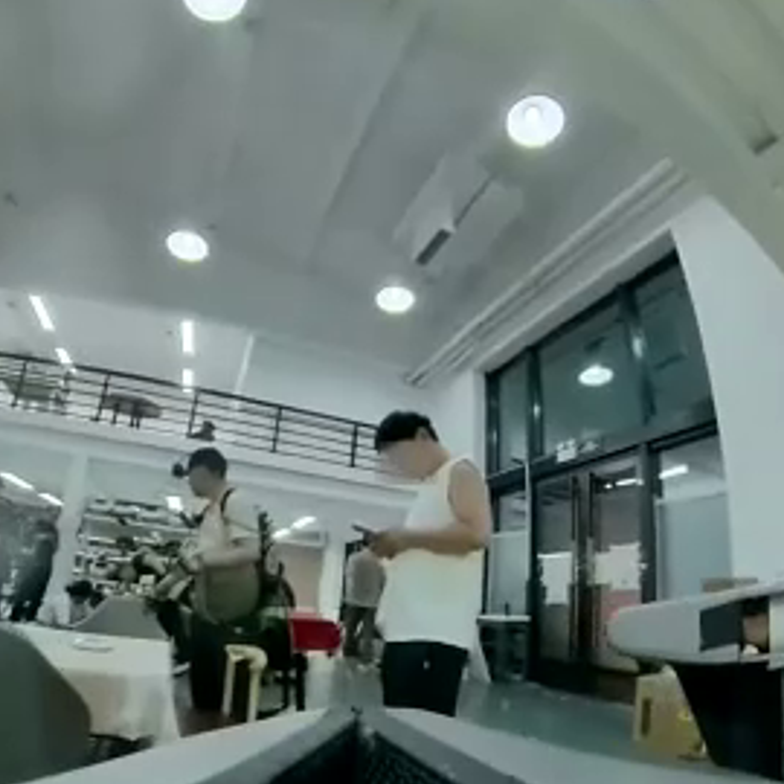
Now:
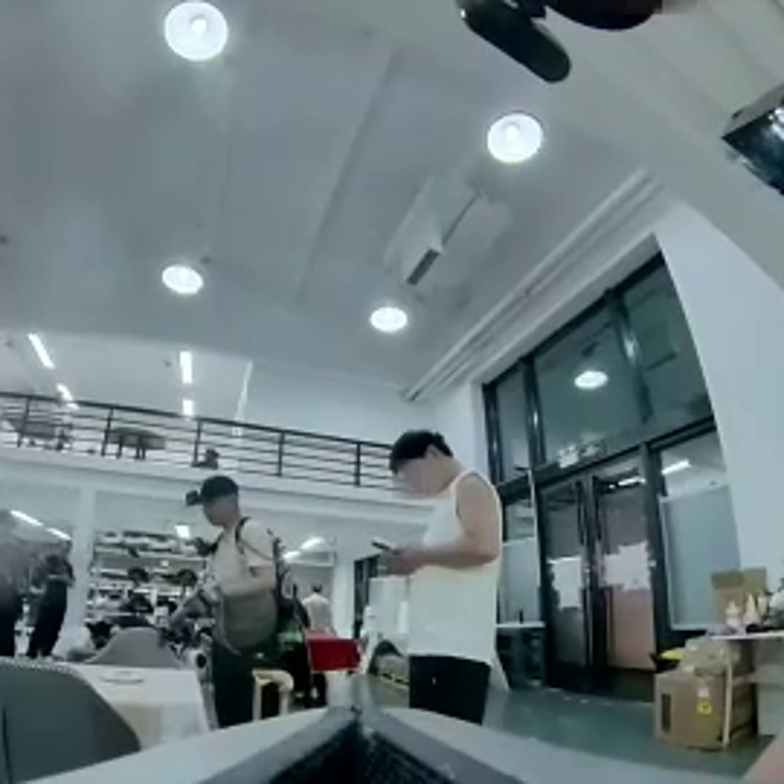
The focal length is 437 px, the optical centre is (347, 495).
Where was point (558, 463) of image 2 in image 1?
[556, 457]
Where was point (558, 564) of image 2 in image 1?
[548, 559]
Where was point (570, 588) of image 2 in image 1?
[558, 583]
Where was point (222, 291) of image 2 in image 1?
[228, 261]
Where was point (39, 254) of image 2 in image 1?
[44, 213]
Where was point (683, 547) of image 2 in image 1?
[676, 551]
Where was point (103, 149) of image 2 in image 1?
[114, 110]
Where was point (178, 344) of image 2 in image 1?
[180, 312]
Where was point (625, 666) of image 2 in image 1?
[609, 666]
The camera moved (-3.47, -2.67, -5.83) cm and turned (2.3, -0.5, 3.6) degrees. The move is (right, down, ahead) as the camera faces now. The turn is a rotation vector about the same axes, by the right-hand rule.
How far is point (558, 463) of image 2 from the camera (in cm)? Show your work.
In image 1: (556, 457)
Lens distortion: too large to triangulate
Depth by eye ≈ 499.0 cm
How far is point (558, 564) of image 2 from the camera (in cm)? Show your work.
In image 1: (548, 559)
Lens distortion: too large to triangulate
Depth by eye ≈ 491.4 cm
